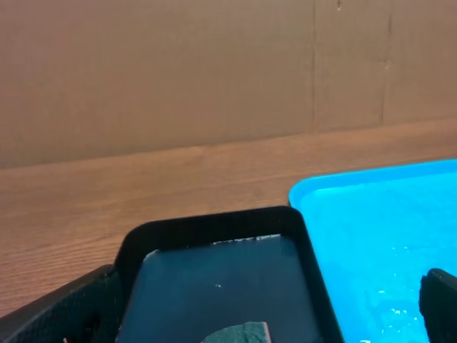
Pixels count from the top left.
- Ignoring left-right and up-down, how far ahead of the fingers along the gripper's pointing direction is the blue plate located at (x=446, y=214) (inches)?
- 9.6 inches
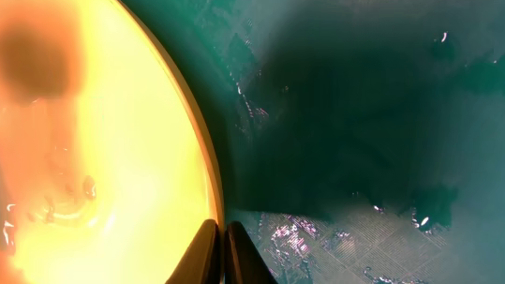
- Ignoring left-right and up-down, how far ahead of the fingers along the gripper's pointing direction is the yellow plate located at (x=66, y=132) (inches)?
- 1.8 inches
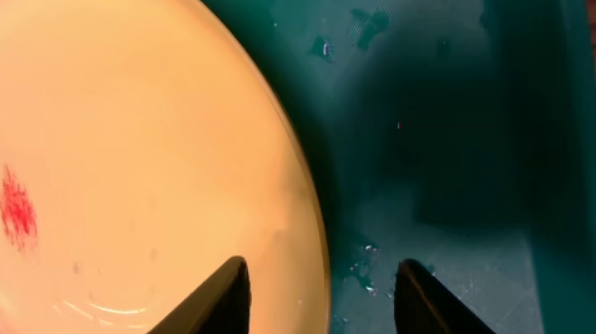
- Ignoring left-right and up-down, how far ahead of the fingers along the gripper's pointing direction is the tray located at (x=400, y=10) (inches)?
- 1.5 inches
